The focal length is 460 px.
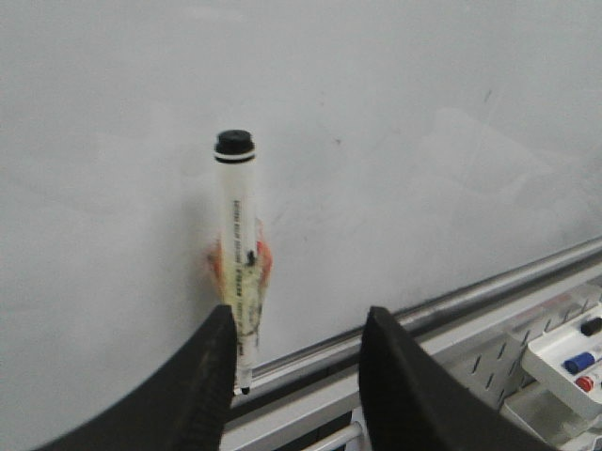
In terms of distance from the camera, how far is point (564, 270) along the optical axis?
45.5cm

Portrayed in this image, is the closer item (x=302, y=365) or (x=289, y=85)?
(x=289, y=85)

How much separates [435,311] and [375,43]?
7.95 inches

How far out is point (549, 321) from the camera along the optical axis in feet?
1.648

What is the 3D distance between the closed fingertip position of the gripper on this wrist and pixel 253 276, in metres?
0.087

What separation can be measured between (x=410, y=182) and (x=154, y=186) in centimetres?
13.5

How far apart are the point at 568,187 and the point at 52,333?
0.353m

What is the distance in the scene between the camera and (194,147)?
172mm

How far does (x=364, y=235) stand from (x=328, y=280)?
3.0cm

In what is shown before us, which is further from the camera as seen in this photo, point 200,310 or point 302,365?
point 302,365

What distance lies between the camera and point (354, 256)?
0.246m

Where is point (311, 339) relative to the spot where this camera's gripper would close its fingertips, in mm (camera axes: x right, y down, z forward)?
(6, 41, 143)

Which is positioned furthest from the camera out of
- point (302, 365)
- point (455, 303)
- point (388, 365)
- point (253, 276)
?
point (455, 303)

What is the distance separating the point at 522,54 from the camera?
0.829ft

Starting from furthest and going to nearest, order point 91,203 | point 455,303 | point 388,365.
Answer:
point 455,303 → point 91,203 → point 388,365

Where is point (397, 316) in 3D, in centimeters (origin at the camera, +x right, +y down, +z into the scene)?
(6.2, 7.1, 30.1)

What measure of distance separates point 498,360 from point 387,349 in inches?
17.09

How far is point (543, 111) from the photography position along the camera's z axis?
11.36 inches

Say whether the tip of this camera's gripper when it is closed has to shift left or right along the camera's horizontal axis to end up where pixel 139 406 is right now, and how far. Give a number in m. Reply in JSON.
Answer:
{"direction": "left", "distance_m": 0.024}

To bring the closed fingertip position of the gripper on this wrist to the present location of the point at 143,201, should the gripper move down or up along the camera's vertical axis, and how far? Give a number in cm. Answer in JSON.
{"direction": "up", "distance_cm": 3.5}

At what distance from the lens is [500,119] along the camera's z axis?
0.267m

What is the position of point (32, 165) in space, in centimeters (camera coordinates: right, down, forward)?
(-8.4, -1.3, 14.7)

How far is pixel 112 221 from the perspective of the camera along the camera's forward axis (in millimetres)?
167

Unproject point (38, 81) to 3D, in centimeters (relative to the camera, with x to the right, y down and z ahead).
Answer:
(-7.9, -3.7, 14.0)

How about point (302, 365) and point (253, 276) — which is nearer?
point (253, 276)

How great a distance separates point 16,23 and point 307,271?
154 millimetres

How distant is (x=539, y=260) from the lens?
385mm
